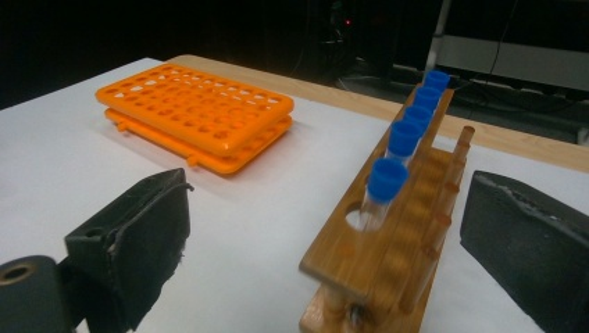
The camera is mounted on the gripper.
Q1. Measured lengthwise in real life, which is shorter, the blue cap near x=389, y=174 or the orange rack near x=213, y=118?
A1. the blue cap

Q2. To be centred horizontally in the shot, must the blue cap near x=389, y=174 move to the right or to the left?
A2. left

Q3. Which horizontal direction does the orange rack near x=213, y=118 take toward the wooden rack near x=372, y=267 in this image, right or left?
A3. right

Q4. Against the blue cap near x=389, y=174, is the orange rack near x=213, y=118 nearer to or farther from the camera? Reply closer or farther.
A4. farther

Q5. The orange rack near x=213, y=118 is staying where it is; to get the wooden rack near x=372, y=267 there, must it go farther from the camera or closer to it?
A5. farther

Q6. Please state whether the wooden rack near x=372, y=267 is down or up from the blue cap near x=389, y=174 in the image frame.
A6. down

